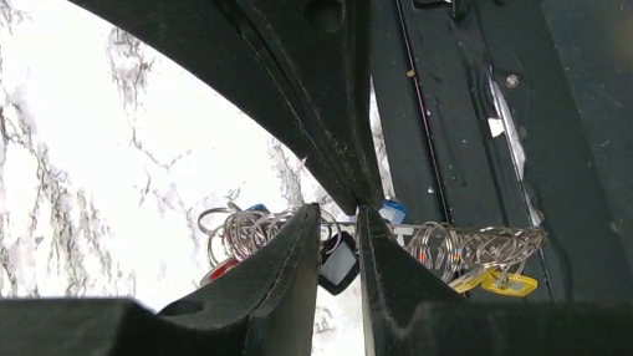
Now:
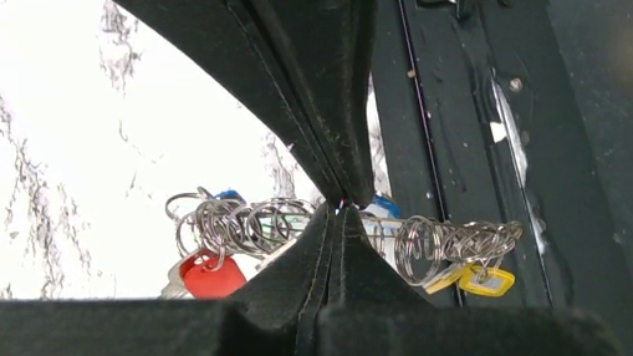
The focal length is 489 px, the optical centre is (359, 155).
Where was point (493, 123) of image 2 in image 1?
[490, 119]
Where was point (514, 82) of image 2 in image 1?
[510, 79]
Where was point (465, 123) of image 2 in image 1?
[464, 120]
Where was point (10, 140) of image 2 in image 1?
[31, 150]
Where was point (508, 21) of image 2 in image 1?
[503, 19]
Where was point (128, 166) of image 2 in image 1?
[143, 171]
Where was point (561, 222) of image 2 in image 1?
[559, 213]
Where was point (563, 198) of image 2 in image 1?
[561, 189]
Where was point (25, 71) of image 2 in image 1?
[43, 85]
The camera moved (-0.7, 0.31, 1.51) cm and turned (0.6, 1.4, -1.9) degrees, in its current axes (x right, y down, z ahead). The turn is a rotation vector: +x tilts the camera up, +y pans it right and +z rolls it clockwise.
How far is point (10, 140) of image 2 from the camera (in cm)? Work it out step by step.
In image 1: (31, 150)
Lens distortion: small
Without the rotation = (31, 150) rotated by (-0.6, -1.4, 1.9) degrees = (14, 144)
Shift in x = 14 - 10 = 4 px, too small to triangulate
Estimated depth ~ 36.7 cm
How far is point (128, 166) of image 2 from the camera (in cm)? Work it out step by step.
In image 1: (143, 171)
Lens distortion: small
Without the rotation = (143, 171) rotated by (-0.6, -1.4, 1.9) degrees = (128, 169)
Shift in y = 169 - 166 = 3 px, too small to triangulate
Estimated depth ~ 36.5 cm
